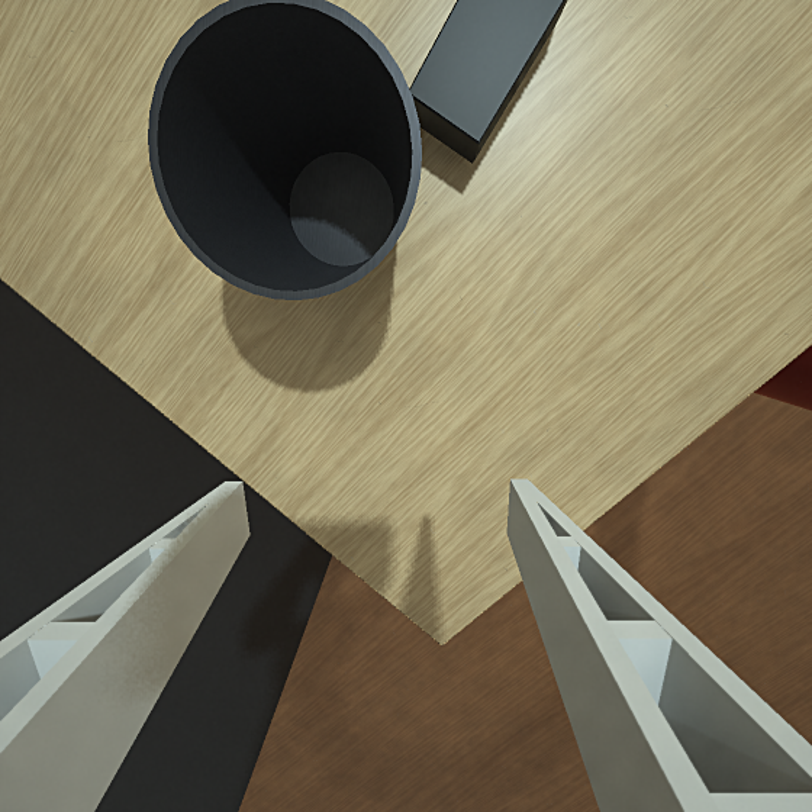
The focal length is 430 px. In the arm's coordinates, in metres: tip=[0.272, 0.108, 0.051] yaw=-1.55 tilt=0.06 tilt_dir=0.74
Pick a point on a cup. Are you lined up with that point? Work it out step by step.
Cup: pixel (284, 147)
Where the gripper would land: (404, 392)
Offset right in the picture ≈ -0.050 m
Offset up in the picture ≈ 0.121 m
Picture right, in the arm's axes = (cos(yaw), sin(yaw)) = (cos(-1.55), sin(-1.55)) = (0.021, -1.000)
Picture up, in the arm's axes = (-sin(yaw), cos(yaw)) = (1.000, 0.021)
Move = offset right * picture right + offset up * picture up = -0.050 * (0.021, -1.000) + 0.121 * (1.000, 0.021) = (0.120, 0.053) m
New position = tip + move = (0.272, 0.108) + (0.120, 0.053) = (0.392, 0.161) m
Distance to move = sqrt(0.120^2 + 0.053^2) = 0.131 m
Lined up (within 0.02 m)? 0.131 >= 0.02, so no
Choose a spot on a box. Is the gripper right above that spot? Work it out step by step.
Box: pixel (479, 67)
Where the gripper would land: (404, 392)
Offset right in the picture ≈ 0.035 m
Offset up in the picture ≈ 0.147 m
Picture right, in the arm's axes = (cos(yaw), sin(yaw)) = (cos(-1.55), sin(-1.55)) = (0.021, -1.000)
Picture up, in the arm's axes = (-sin(yaw), cos(yaw)) = (1.000, 0.021)
Move = offset right * picture right + offset up * picture up = 0.035 * (0.021, -1.000) + 0.147 * (1.000, 0.021) = (0.148, -0.032) m
New position = tip + move = (0.272, 0.108) + (0.148, -0.032) = (0.420, 0.076) m
Distance to move = sqrt(0.148^2 + (-0.032)^2) = 0.151 m
Lined up (within 0.02 m)? 0.151 >= 0.02, so no
